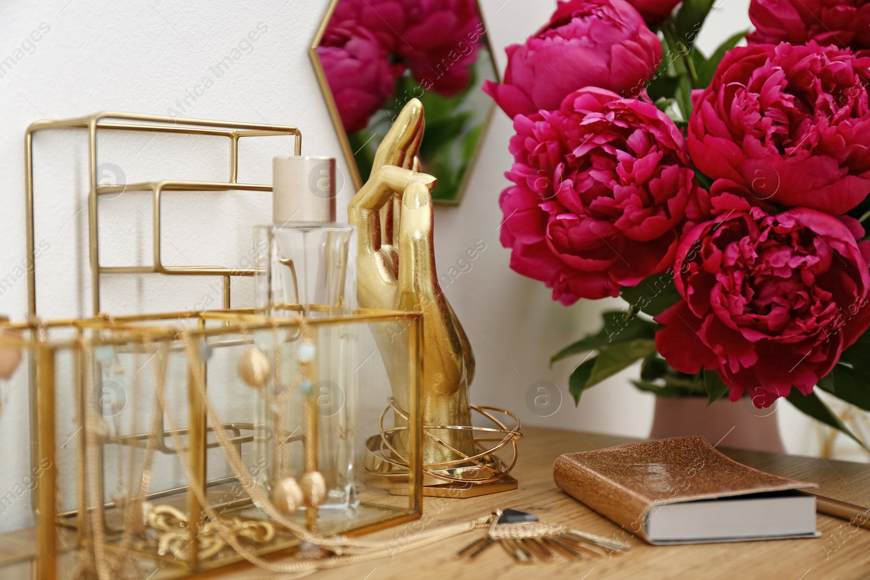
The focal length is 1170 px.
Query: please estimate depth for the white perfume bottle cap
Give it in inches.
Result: 22.2
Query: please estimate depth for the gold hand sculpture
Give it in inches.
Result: 24.0
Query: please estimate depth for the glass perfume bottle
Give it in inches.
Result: 20.5
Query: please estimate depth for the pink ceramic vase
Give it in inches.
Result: 32.6
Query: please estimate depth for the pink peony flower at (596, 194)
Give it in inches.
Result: 25.8
